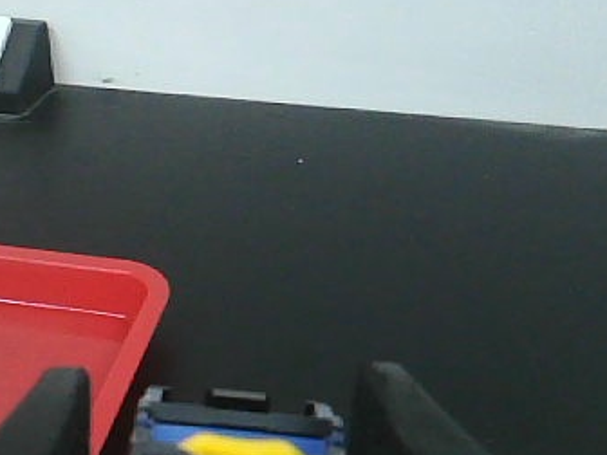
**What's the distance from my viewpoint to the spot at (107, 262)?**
57.7 cm

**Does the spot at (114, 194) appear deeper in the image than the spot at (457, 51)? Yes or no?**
no

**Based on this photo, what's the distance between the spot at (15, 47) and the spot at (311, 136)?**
30.9 cm

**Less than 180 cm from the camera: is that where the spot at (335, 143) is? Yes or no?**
yes

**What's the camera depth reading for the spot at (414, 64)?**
86.6 cm

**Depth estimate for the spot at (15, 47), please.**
86.5 cm

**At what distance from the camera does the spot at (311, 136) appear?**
83.5 cm

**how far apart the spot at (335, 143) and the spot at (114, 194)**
21.5 cm

